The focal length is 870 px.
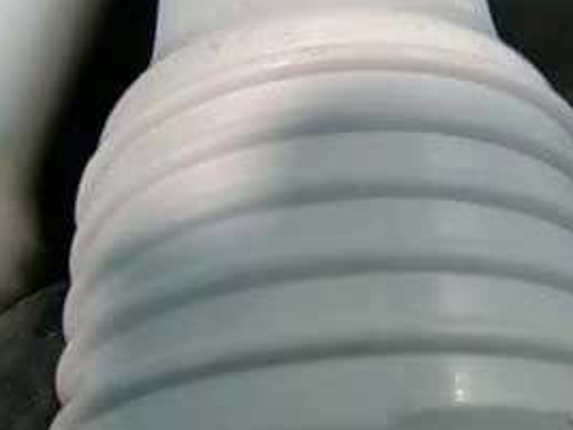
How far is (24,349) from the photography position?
0.225 ft

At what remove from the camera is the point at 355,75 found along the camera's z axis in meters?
0.063

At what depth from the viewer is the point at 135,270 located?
0.203ft

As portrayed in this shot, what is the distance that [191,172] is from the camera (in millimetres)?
64

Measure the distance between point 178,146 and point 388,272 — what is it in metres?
0.019

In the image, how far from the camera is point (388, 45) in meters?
0.063

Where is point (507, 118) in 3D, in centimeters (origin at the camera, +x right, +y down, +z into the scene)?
(1.6, -0.7, 6.3)

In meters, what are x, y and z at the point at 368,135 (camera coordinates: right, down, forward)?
(0.006, -0.006, 0.061)

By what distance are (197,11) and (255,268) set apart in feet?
0.101

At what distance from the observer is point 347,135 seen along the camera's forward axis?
0.201 ft

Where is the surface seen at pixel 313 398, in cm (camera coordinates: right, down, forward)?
(0.2, 1.1, 5.2)

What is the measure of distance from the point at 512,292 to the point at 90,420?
30mm

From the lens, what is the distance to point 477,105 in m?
0.062

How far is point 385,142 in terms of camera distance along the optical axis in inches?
2.37

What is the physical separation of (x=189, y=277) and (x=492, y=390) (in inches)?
0.83

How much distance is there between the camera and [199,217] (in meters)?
0.062
